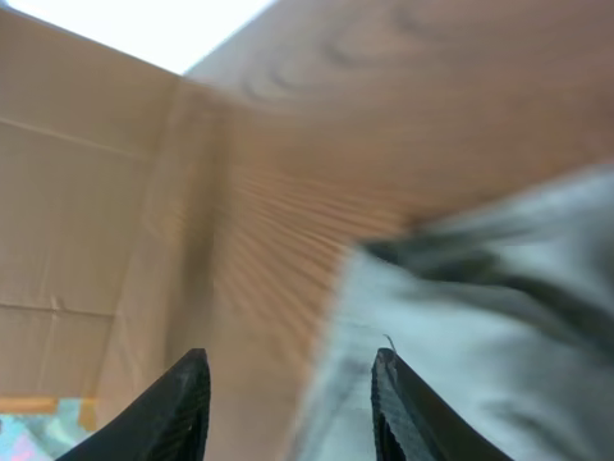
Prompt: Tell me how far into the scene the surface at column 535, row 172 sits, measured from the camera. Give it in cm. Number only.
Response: 17.1

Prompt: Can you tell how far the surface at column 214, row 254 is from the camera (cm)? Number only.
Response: 47.8

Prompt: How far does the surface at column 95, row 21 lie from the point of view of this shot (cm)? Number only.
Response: 77.3

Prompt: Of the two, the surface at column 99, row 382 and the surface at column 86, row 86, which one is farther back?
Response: surface at column 99, row 382

